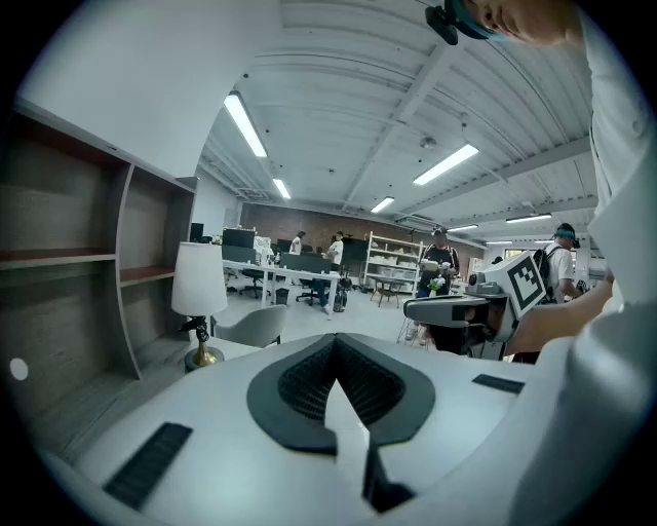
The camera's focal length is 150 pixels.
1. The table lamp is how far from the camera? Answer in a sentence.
Along the camera's viewing axis, the table lamp is 0.3 m out.
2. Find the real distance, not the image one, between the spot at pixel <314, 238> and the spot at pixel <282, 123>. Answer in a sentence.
The spot at pixel <314, 238> and the spot at pixel <282, 123> sit about 3.5 m from each other.
